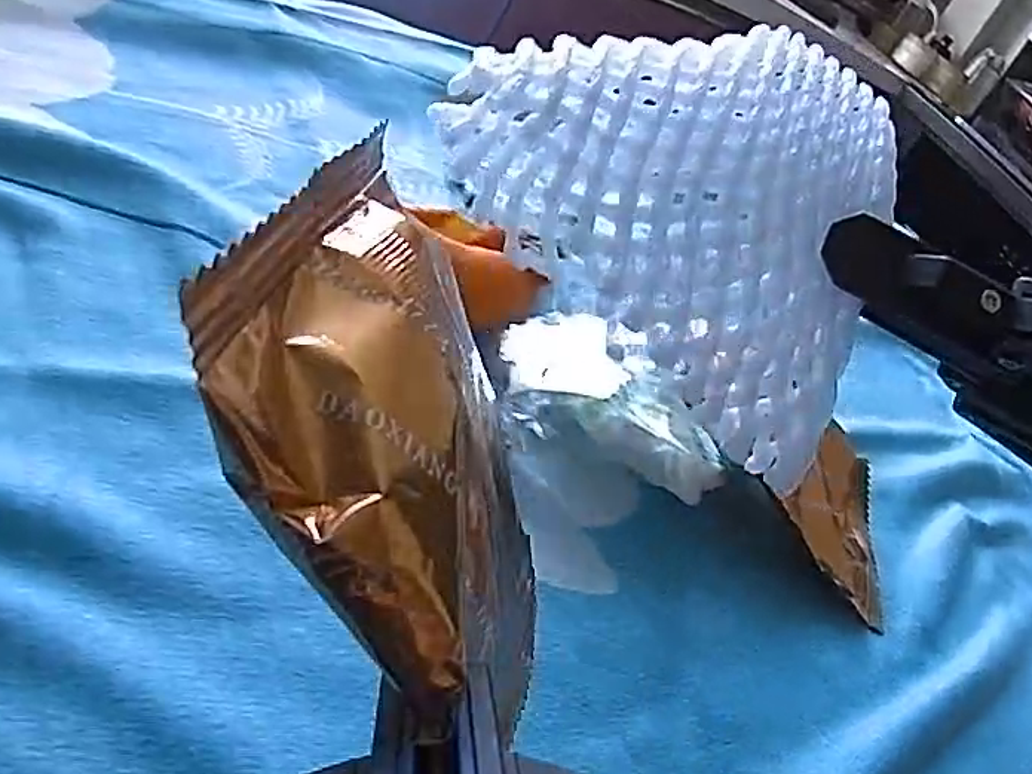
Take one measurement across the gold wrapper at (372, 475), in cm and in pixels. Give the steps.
True span: about 6.1 cm
Endpoints: (280, 209), (454, 708)
Span in pixels = sqrt((454 - 280)^2 + (708 - 209)^2) = 528 px
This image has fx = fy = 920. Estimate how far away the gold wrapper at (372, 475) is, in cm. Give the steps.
Depth = focal length * true span / span in pixels = 920 * 6.1 / 528 = 10.6 cm
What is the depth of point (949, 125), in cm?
136.2
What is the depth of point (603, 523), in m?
0.26
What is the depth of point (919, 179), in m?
1.44
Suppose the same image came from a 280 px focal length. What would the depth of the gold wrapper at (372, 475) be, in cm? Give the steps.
Depth = focal length * true span / span in pixels = 280 * 6.1 / 528 = 3.2 cm
